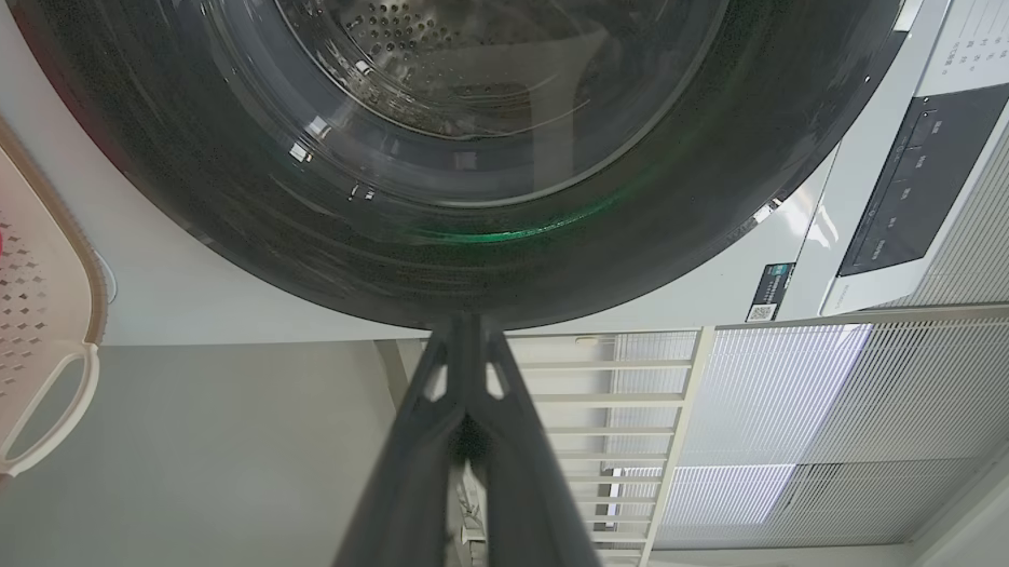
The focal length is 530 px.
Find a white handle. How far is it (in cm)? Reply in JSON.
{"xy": [79, 349], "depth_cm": 43.0}
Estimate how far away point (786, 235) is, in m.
0.40
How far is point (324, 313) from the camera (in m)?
0.43
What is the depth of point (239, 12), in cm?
32.1
